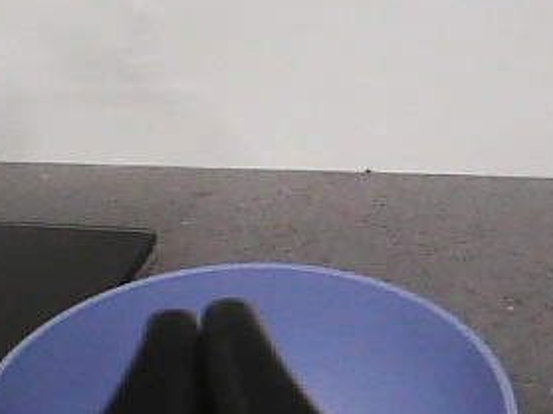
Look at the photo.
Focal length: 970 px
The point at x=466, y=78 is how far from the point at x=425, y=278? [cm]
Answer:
14.2
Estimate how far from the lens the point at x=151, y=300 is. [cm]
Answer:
33.9
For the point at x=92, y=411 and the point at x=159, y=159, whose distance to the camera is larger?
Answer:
point at x=159, y=159
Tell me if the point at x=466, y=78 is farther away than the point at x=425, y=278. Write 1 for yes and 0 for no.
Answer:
1
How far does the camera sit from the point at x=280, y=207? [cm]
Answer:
55.7
